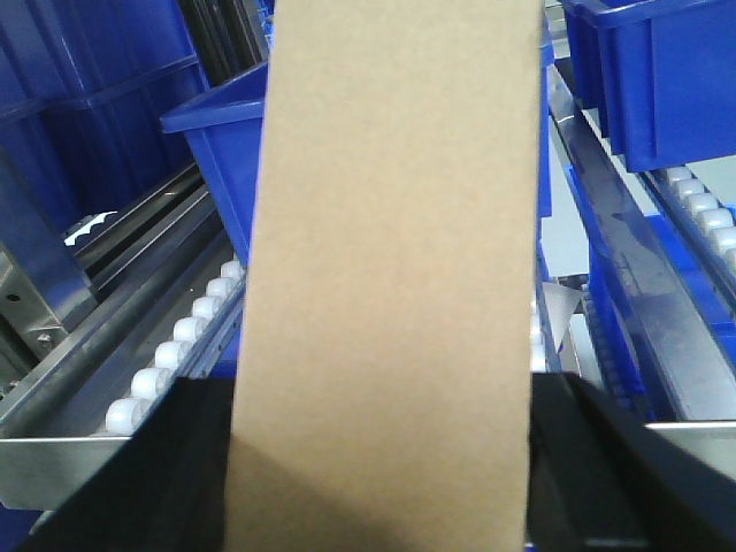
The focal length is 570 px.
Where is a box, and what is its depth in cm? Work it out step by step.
Pixel: (391, 254)
Edge pixels: (248, 271), (532, 280)
Size in pixels = √((532 - 248)² + (280 - 271)²) = 284 px
Physical size ≈ 4.5 cm
Depth = focal length × physical size / size in pixels = 570 × 4.5 / 284 = 9.0 cm
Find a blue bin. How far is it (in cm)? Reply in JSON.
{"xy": [220, 138], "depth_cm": 55.3}
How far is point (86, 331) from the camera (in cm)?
51.0
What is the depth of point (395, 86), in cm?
9.1
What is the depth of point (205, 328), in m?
0.55
